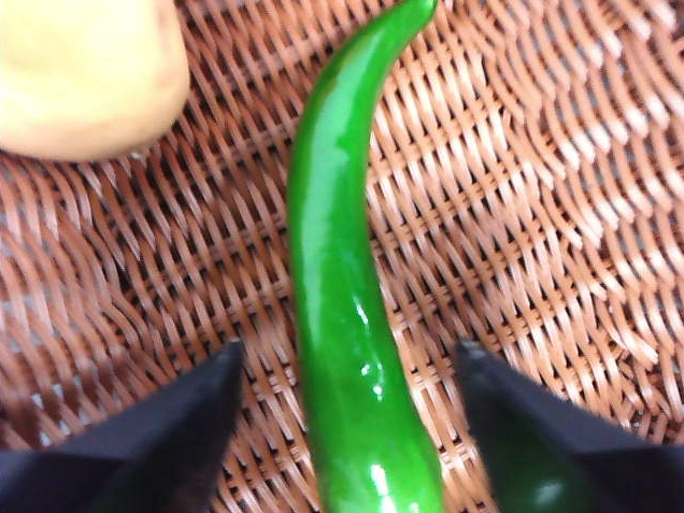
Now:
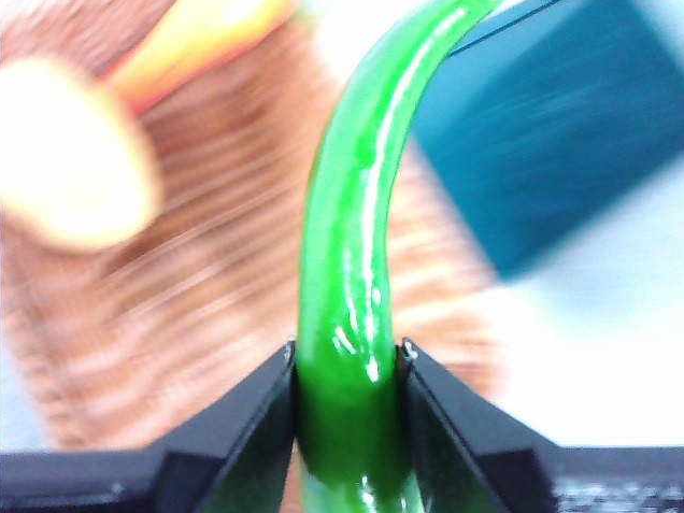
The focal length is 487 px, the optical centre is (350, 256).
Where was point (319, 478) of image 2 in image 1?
moved
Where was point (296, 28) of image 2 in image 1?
out of view
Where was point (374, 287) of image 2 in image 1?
moved
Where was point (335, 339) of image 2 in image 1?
moved
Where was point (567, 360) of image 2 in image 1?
out of view
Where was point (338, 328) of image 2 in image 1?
moved
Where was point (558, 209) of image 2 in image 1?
out of view
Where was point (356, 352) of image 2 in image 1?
moved
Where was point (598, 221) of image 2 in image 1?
out of view
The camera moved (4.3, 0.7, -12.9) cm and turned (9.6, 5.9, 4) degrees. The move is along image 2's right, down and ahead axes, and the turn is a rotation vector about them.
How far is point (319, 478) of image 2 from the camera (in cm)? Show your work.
Match in image 1: it moved, so can't triangulate
Depth by eye: about 11.0 cm
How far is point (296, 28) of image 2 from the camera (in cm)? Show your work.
Match in image 1: out of view, so can't triangulate
Depth by eye: about 26.7 cm
